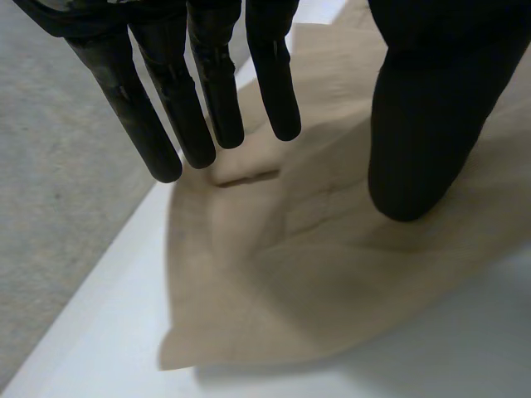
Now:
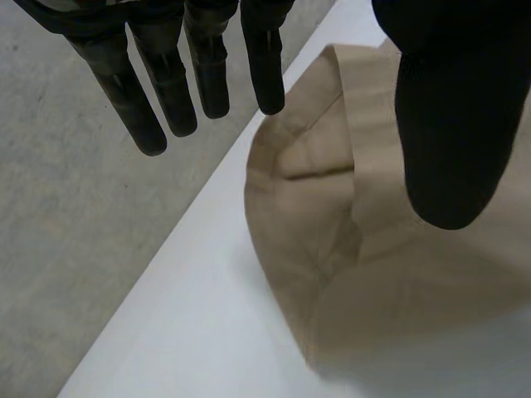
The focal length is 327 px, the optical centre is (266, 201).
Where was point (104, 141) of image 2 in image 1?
[31, 145]
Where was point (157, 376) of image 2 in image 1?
out of view
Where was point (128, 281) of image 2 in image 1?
[60, 299]
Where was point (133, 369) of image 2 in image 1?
out of view
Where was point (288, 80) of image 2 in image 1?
[238, 83]
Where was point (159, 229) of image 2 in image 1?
[97, 241]
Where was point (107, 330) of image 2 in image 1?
[32, 356]
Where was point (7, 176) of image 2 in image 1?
out of view
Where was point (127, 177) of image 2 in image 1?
[59, 185]
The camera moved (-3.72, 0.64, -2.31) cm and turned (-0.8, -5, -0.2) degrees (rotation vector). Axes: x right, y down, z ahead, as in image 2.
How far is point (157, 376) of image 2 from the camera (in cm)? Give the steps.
Same point in image 1: out of view, so can't triangulate
Estimated depth ≈ 29.0 cm
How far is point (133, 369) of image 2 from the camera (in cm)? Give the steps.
Same point in image 1: out of view, so can't triangulate
Estimated depth ≈ 33.7 cm
